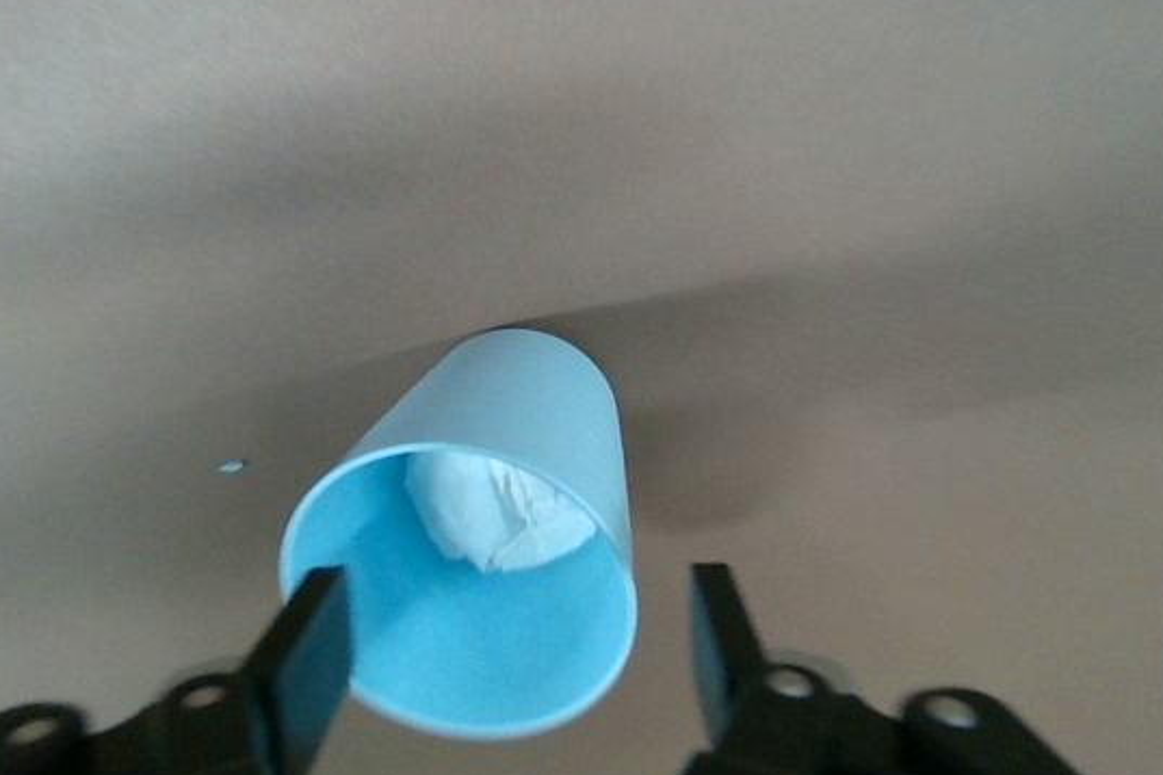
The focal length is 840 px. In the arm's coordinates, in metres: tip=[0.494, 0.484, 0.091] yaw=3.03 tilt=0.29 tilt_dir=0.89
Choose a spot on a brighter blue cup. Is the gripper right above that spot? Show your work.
Brighter blue cup: at (473, 654)
Going straight down, the gripper lands at: (581, 396)
Gap right in the picture ≈ -0.013 m
Gap up in the picture ≈ -0.026 m
Picture right, in the arm's axes = (cos(yaw), sin(yaw)) = (cos(3.03), sin(3.03)) = (-0.994, 0.111)
Picture up, in the arm's axes = (-sin(yaw), cos(yaw)) = (-0.111, -0.994)
Move = gap right · picture right + gap up · picture up = -0.013 · (-0.994, 0.111) + (-0.026) · (-0.111, -0.994) = (0.016, 0.024) m
New position = tip + move = (0.494, 0.484) + (0.016, 0.024) = (0.510, 0.508) m
Distance to move = √(0.016² + 0.024²) = 0.029 m
Lined up (within 0.02 m)? 0.029 ≥ 0.02, so no
